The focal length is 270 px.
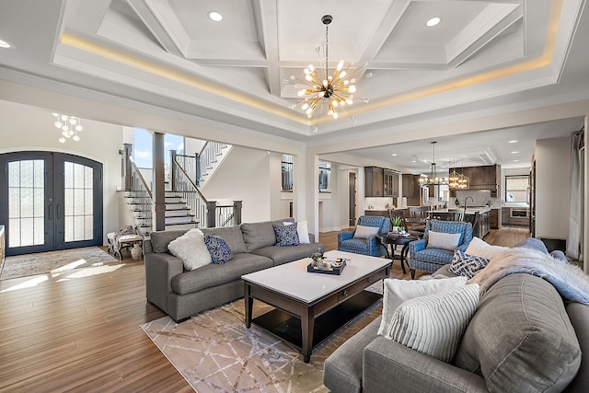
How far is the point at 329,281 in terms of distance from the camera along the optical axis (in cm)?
260

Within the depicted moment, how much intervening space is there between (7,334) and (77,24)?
3126 mm

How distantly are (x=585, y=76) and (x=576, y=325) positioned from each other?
3.80 metres

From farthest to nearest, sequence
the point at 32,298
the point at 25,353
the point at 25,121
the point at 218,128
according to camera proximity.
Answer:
the point at 25,121, the point at 218,128, the point at 32,298, the point at 25,353

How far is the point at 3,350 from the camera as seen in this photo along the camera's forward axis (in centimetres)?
234

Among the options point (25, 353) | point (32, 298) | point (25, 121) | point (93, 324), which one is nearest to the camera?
point (25, 353)

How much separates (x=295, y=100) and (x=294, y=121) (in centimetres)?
89

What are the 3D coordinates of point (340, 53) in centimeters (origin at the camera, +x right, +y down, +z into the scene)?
(58, -181, 340)

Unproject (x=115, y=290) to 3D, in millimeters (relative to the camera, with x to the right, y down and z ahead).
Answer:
(-2505, 1314, 3748)

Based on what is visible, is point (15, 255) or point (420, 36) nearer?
point (420, 36)

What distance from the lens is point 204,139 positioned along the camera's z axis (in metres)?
4.99

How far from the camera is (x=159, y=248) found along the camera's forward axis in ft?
10.7

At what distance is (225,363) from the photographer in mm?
2156

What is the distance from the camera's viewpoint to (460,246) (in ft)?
12.9

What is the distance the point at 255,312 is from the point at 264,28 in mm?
3076

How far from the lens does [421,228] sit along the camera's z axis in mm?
6031

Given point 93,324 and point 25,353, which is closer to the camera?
point 25,353

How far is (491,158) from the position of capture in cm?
929

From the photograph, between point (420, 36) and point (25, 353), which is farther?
point (420, 36)

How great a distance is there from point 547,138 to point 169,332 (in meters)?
8.18

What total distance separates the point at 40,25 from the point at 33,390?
2.83m

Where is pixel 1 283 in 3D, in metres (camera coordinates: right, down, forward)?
(-4.39, 1.30, 4.01)

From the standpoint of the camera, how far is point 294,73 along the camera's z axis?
4.02 metres
